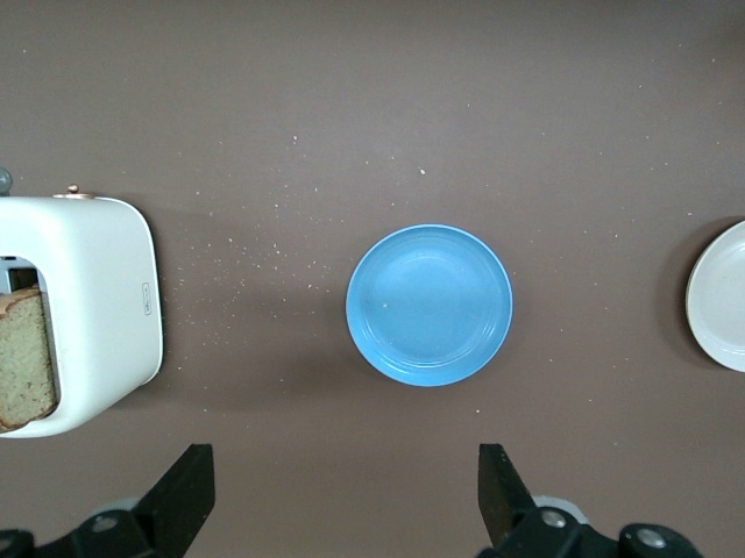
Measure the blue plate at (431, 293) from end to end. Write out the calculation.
Real size ≈ 19.8 cm
Edge pixels: (346, 305), (511, 305)
Size in pixels = 511 - 346 = 165 px
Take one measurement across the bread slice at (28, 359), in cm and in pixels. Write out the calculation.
Real size ≈ 11.3 cm
Edge pixels: (28, 288), (28, 421)
Size in pixels = 421 - 288 = 133 px
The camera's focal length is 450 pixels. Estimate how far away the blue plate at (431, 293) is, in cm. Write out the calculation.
Distance from the camera = focal length * real size / size in pixels = 450 * 19.8 / 165 = 54.0 cm
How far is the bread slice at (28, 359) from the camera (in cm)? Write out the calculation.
Distance from the camera = focal length * real size / size in pixels = 450 * 11.3 / 133 = 38.2 cm
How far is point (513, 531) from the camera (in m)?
0.105
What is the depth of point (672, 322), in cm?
56.7
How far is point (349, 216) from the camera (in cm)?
54.5
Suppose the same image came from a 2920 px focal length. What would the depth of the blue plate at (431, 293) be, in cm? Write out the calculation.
Distance from the camera = focal length * real size / size in pixels = 2920 * 19.8 / 165 = 350.4 cm
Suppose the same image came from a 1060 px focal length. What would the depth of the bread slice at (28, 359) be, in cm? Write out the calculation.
Distance from the camera = focal length * real size / size in pixels = 1060 * 11.3 / 133 = 90.1 cm
